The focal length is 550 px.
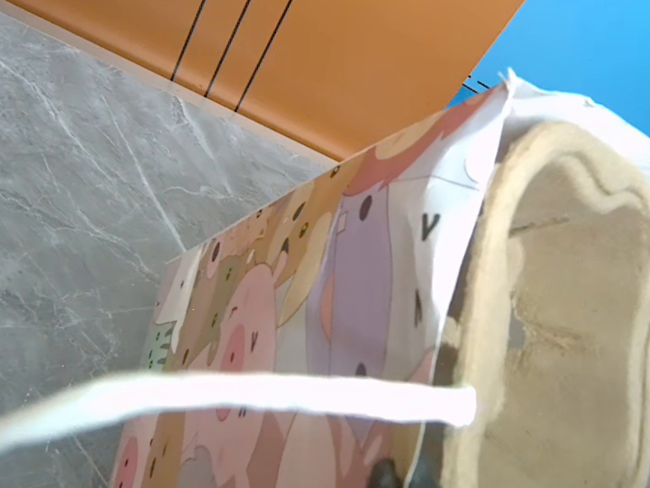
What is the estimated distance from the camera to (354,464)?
11.0 centimetres

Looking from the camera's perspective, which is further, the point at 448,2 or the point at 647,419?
the point at 448,2

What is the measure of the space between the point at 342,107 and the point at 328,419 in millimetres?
533

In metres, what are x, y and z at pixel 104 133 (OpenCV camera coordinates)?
(-0.186, -0.092, 0.502)

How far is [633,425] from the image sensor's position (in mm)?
164

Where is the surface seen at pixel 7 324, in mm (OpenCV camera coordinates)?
(-191, 43, 382)

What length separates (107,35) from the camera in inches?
23.08

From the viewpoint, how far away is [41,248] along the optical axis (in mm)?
419

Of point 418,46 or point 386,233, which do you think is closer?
point 386,233

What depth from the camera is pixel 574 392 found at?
17.3cm

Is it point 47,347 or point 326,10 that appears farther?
point 326,10

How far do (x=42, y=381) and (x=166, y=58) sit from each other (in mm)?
345

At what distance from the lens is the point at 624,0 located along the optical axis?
511 millimetres

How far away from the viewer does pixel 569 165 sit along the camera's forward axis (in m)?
0.142

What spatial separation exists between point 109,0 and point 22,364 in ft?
1.139

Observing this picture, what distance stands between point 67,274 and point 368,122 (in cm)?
34.8

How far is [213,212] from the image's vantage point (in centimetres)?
51.0

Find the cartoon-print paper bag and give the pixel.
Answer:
[231,415]
